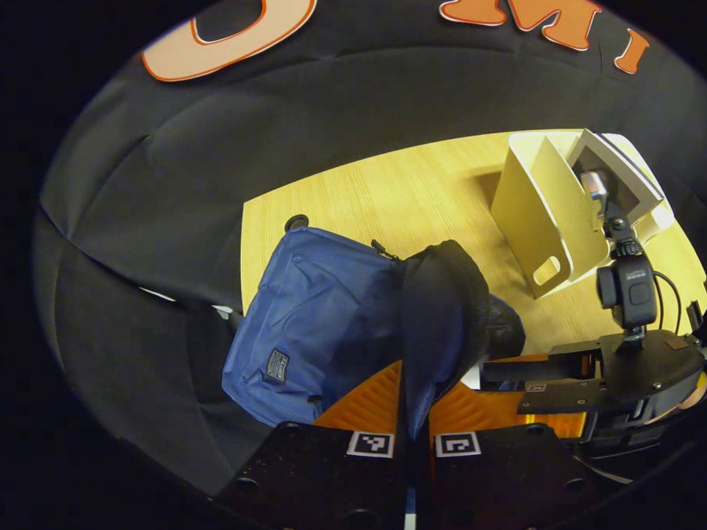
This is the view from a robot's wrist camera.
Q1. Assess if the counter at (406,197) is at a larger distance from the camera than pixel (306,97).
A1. Yes

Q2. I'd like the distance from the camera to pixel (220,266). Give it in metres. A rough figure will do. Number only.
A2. 0.67

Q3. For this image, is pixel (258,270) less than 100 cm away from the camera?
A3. Yes

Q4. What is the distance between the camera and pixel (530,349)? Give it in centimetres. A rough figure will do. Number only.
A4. 30

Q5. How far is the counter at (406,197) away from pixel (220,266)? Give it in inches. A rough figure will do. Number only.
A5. 22

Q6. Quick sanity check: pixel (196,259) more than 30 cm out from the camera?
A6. Yes

